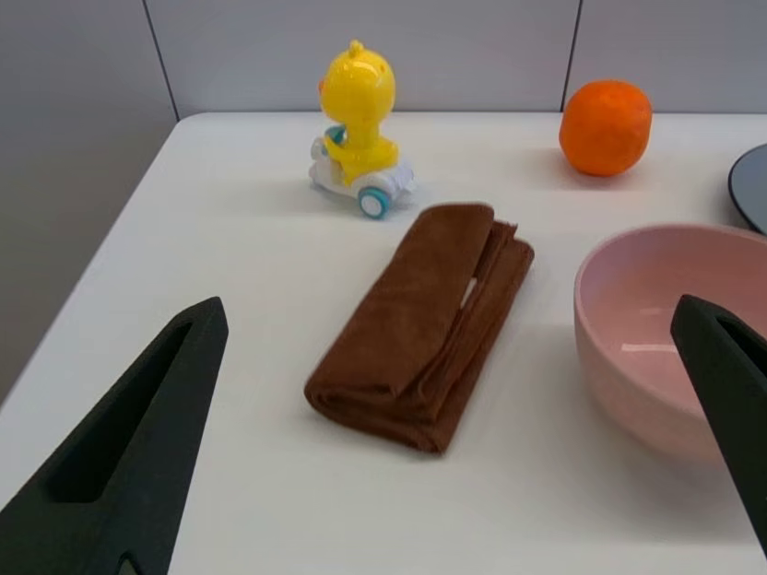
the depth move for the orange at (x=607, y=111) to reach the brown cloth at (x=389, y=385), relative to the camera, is closer
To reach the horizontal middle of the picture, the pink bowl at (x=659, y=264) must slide left.
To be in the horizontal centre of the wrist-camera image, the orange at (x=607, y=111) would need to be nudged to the left.
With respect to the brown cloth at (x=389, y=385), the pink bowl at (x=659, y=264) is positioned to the right in the frame.
